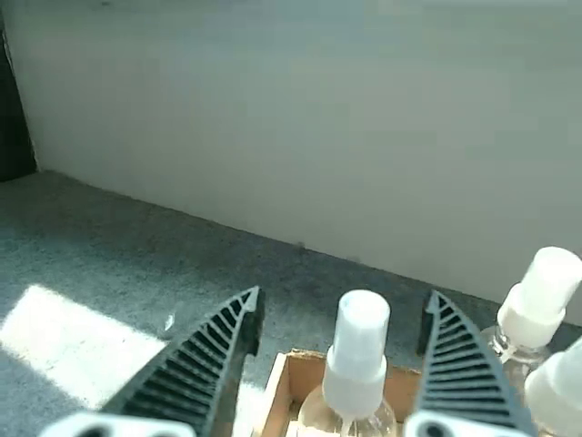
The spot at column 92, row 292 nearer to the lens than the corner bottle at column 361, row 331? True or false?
false
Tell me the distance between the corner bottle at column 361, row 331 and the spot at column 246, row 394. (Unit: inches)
Straight line: 7.1 inches.
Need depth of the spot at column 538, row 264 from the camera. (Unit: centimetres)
Close to 15.7 centimetres.
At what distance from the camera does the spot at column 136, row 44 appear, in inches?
17.2 inches from the camera.
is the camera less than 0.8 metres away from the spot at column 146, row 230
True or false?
true
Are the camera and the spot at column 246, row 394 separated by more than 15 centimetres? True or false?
true
